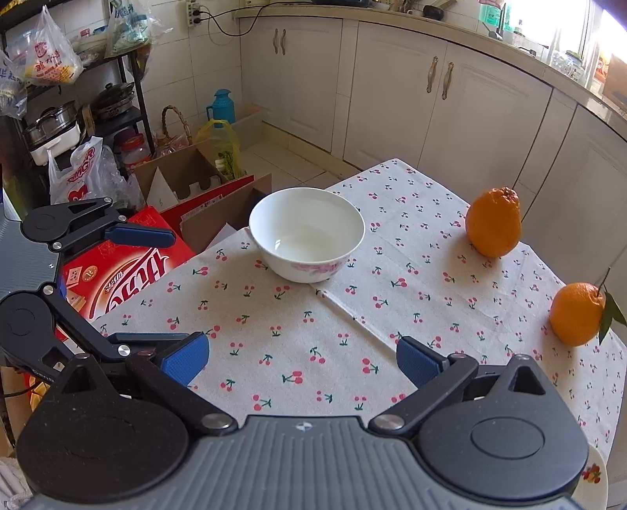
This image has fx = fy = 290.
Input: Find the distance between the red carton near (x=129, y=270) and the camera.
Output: 18.6 inches
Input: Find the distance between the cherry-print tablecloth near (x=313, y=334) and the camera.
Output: 10.5 inches
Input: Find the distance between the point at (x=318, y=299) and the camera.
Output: 11.4 inches
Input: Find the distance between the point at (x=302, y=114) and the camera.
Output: 53.3 inches
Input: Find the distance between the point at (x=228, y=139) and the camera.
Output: 45.6 inches
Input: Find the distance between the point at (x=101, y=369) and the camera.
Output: 2.9 inches
